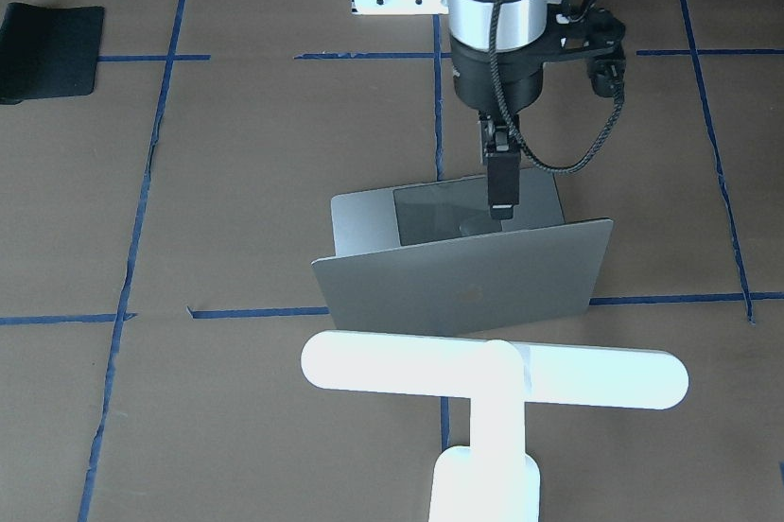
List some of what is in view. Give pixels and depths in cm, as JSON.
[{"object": "grey laptop", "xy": [484, 253], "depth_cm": 66.4}, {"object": "white desk lamp", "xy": [484, 499], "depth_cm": 42.2}]
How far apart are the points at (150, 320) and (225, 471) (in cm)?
21.2
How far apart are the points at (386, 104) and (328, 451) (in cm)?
48.7
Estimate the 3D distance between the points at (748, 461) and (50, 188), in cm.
96.0
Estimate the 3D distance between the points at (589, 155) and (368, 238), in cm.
33.2
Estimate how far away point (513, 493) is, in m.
0.42
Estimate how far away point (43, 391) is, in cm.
77.4
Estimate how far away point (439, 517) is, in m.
0.72
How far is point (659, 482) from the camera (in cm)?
75.6
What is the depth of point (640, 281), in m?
0.86
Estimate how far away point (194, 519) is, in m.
0.72
